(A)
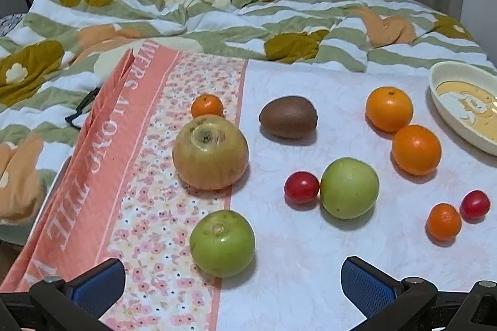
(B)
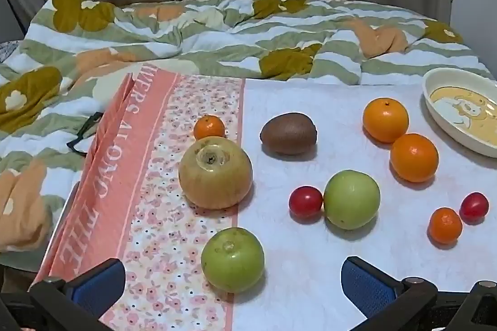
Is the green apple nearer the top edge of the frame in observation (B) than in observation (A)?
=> no
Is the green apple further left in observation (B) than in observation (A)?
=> yes
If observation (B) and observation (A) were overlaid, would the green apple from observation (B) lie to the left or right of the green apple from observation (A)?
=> left
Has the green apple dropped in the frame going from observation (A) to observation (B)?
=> yes
